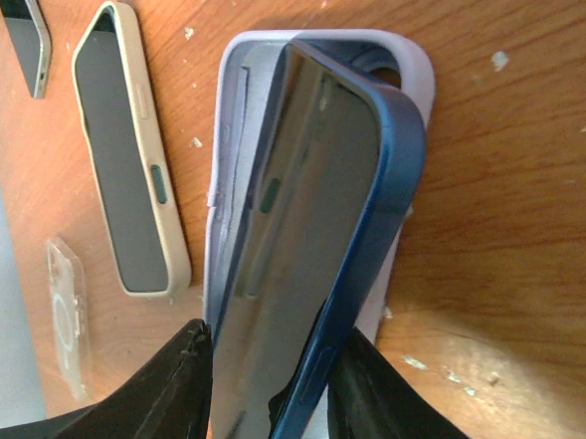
Moving the blue-rimmed black phone near (337, 167) over to the pale phone case near (126, 26) requires a horizontal shift in the frame to the left.
the blue-rimmed black phone near (337, 167) is the destination; in depth from the camera, the pale phone case near (126, 26) goes closer
Considering only the image's vertical axis, the way the blue-rimmed black phone near (337, 167) lies from the pale phone case near (126, 26) is down.
